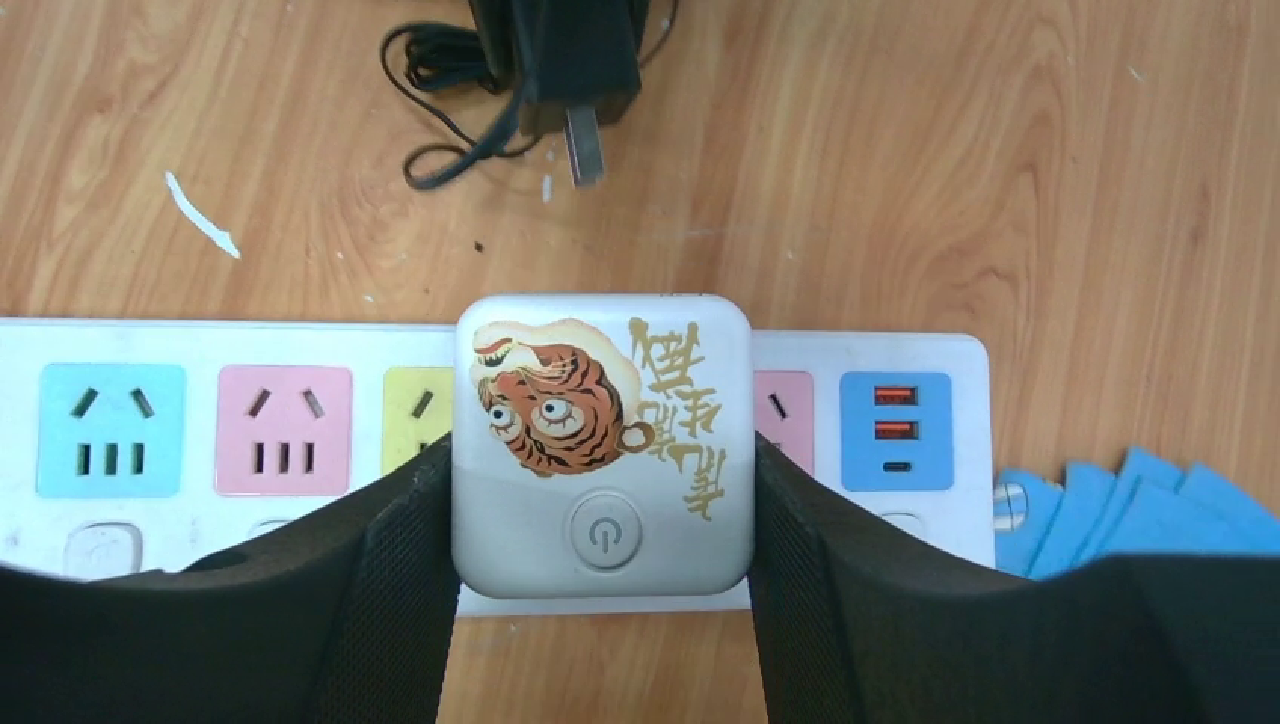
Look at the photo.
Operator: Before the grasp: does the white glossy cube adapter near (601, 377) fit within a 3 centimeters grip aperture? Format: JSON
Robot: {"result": false}
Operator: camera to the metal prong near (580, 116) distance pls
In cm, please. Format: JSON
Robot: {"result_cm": 14}
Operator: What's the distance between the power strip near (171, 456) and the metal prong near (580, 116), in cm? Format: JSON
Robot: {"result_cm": 13}
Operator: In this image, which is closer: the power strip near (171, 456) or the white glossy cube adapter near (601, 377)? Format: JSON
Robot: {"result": "white glossy cube adapter"}
